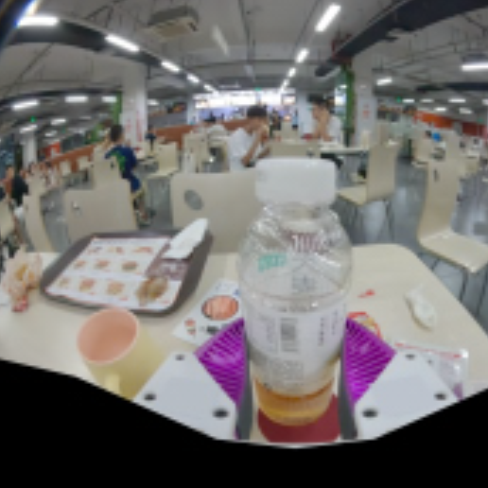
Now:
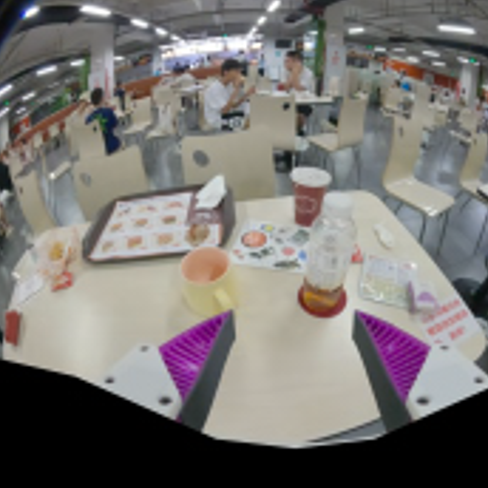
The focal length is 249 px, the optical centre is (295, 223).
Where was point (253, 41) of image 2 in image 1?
[286, 95]
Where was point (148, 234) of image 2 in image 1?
[103, 278]
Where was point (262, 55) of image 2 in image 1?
[295, 111]
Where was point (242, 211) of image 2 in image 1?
[217, 267]
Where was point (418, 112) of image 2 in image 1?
[450, 158]
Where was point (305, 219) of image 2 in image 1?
hidden
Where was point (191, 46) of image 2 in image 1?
[225, 98]
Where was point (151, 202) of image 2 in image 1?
[123, 244]
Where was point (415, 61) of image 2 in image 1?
[443, 110]
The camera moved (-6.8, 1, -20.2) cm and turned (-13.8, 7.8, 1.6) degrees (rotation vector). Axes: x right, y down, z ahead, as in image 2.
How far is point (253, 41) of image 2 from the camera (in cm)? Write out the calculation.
Match in image 1: (286, 95)
Lens distortion: too large to triangulate
Estimated depth: about 610.2 cm
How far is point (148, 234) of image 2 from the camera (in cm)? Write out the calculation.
Match in image 1: (103, 278)
Lens distortion: too large to triangulate
Estimated depth: about 53.7 cm
